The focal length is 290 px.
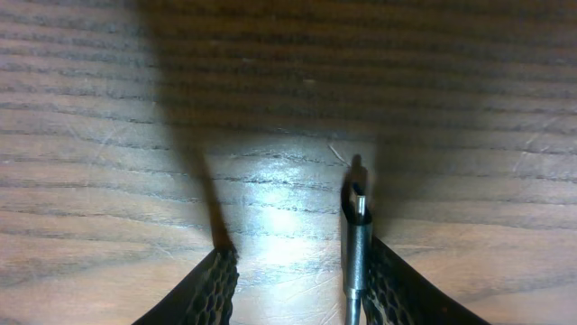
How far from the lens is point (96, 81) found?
59mm

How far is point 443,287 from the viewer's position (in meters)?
0.112

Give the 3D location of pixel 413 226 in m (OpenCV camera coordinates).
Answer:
(0.039, 0.020, 0.090)

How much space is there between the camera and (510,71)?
6.1 cm

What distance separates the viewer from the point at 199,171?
2.94 inches

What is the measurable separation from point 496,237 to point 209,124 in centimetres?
9.6

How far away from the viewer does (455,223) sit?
8.9 cm

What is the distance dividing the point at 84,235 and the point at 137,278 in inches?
1.00

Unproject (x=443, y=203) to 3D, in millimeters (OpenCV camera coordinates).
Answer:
(45, 12, 84)

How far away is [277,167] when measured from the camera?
0.075m

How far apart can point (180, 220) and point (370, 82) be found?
6.4 centimetres

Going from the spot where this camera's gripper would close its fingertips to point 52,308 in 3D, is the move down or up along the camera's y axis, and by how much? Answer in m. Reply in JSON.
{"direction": "down", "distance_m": 0.023}

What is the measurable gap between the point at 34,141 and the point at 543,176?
12.9 cm

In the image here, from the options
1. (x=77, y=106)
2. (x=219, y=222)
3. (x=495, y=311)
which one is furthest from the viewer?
(x=495, y=311)

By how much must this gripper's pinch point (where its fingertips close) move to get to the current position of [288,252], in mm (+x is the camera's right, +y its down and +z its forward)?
(1, -5, 1)

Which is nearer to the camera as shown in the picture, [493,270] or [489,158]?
[489,158]

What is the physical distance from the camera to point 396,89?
2.47 inches

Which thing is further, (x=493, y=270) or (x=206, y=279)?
(x=493, y=270)

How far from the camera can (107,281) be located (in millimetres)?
103

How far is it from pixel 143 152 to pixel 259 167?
28 mm

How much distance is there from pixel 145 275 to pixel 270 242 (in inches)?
1.88

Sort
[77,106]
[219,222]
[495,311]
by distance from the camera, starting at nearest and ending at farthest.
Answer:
[77,106], [219,222], [495,311]

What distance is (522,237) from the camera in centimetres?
9.5

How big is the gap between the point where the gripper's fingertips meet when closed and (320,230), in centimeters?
1.8

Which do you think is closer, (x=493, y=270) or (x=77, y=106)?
(x=77, y=106)

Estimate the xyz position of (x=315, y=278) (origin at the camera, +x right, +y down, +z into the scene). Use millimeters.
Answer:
(11, 42, 106)

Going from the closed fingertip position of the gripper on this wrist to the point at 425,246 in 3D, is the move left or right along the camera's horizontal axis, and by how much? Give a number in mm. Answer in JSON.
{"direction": "right", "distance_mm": 46}
